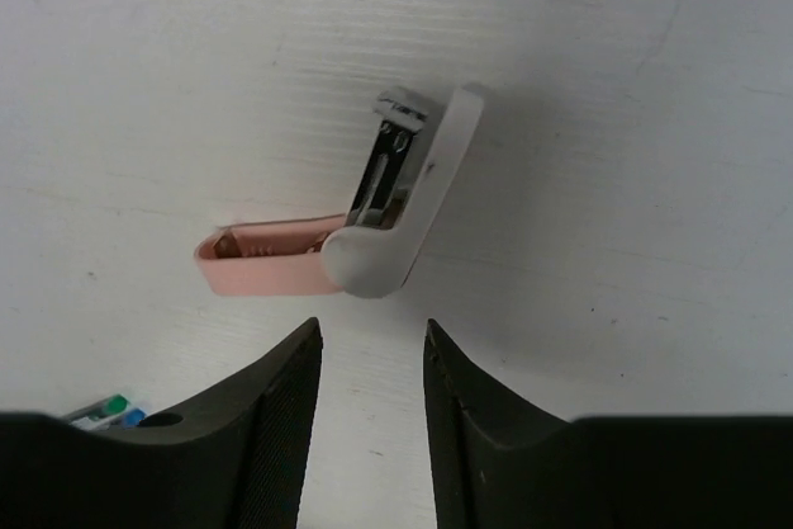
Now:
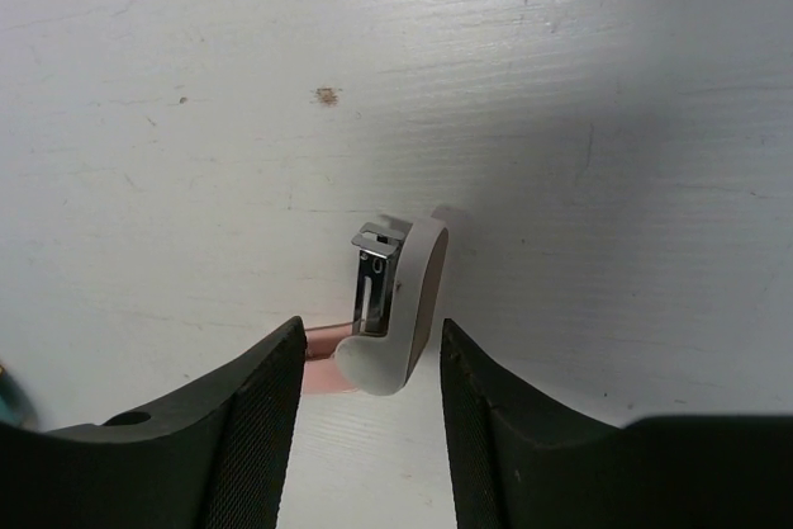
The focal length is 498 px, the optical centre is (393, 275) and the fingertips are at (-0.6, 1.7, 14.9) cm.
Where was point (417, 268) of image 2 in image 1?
[457, 147]
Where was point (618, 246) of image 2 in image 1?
[659, 152]
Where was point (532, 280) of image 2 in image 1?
[554, 182]
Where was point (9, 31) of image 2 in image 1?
out of view
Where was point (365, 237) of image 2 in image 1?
[385, 107]
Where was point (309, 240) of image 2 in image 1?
[295, 109]
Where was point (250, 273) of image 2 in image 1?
[204, 146]
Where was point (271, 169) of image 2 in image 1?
[259, 6]
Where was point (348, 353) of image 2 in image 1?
[341, 248]
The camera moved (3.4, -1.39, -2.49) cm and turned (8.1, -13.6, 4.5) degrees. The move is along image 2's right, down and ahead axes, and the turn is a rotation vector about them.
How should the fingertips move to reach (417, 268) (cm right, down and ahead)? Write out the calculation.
Same point in image 1: (457, 147)
Lens distortion: small
Without the rotation = (457, 147) rotated by (-8.1, 13.6, -4.5) degrees = (572, 205)
Parallax in x = 572 - 417 = 155 px
Pixels from centre = 572 - 393 = 179 px
Depth = (focal length * move right - pixels from centre * move ahead) / parallax = (498 * 3.4 - 179 * (-2.49)) / 155 = (1693.2 - (-445.71)) / 155 = 2138.91 / 155 = 13.8 cm
Right of the camera = (x - centre x) * depth / focal length = (417 - 393) * 13.8 / 498 = 0.7 cm
Down from the camera = (y - centre y) * depth / focal length = (268 - 275) * 13.8 / 498 = -0.2 cm
From the fingertips = (right, down, depth) - fingertips = (0.7, -0.2, 13.8) - (-0.6, 1.7, 14.9) = (1.3, -1.9, -1.1) cm
Is that point where the fingertips would close? no
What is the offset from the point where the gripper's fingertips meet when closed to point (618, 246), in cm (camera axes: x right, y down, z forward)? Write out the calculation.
Same point in image 1: (659, 152)
Lens distortion: small
Without the rotation = (659, 152) rotated by (-8.1, 13.6, -4.5) degrees = (815, 182)
Parallax in x = 815 - 618 = 197 px
Pixels from centre = 815 - 393 = 422 px
Depth = (focal length * move right - pixels from centre * move ahead) / parallax = (498 * 3.4 - 422 * (-2.49)) / 197 = (1693.2 - (-1050.78)) / 197 = 2743.98 / 197 = 13.9 cm
Right of the camera = (x - centre x) * depth / focal length = (618 - 393) * 13.9 / 498 = 6.3 cm
Down from the camera = (y - centre y) * depth / focal length = (246 - 275) * 13.9 / 498 = -0.8 cm
From the fingertips = (right, down, depth) - fingertips = (6.3, -0.8, 13.9) - (-0.6, 1.7, 14.9) = (6.9, -2.5, -1.0) cm
Is that point where the fingertips would close? no
